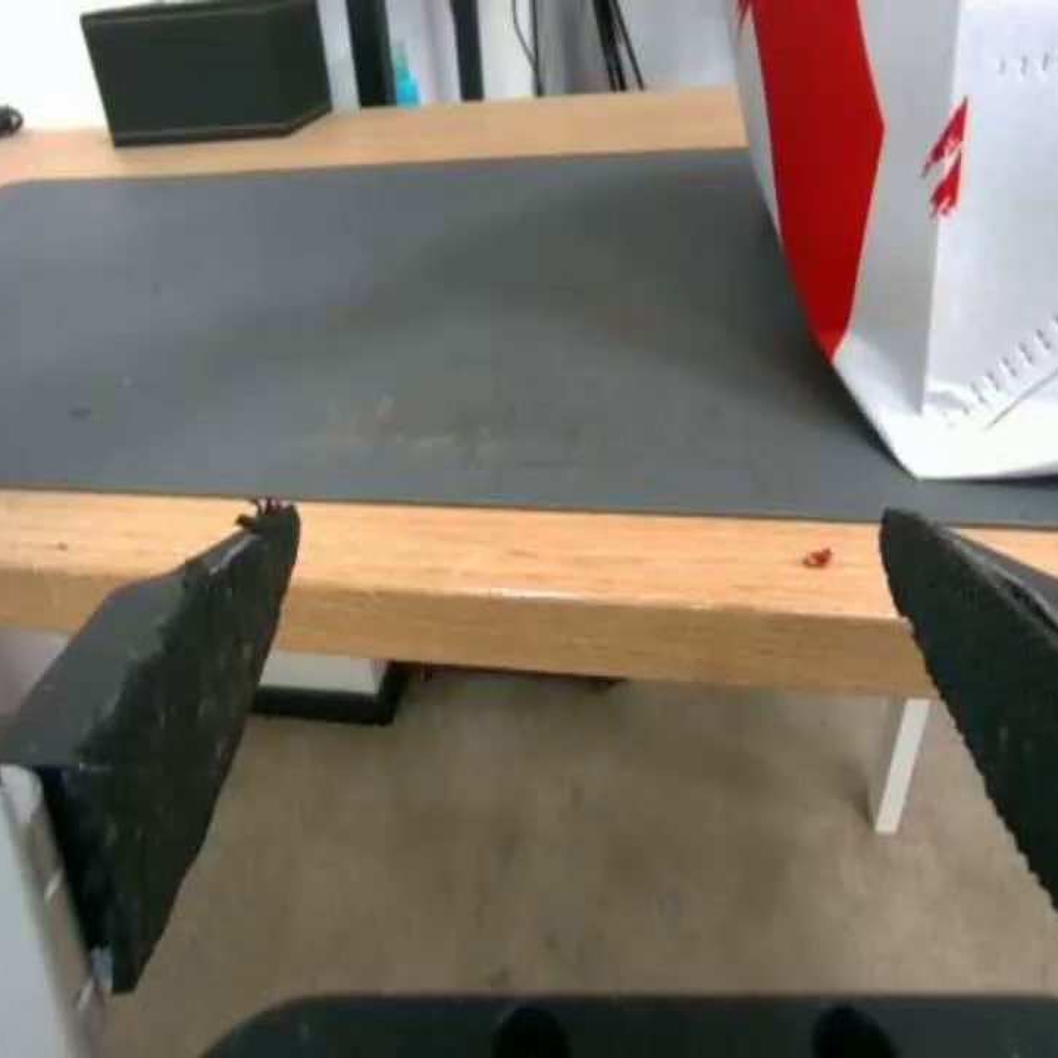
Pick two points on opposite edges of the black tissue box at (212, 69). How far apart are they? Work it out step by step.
True size ≈ 22.9 cm
Opposite edges: (95, 78), (325, 61)
Size in pixels = sqrt((325 - 95)^2 + (78 - 61)^2) = 231 px
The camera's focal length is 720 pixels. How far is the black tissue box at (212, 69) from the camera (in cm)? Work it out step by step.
Depth = focal length * true size / size in pixels = 720 * 22.9 / 231 = 71.4 cm
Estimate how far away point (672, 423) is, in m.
0.284
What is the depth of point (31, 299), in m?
0.420
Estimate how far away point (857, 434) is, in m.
0.273
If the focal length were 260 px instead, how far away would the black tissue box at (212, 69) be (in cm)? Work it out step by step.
Depth = focal length * true size / size in pixels = 260 * 22.9 / 231 = 25.8 cm
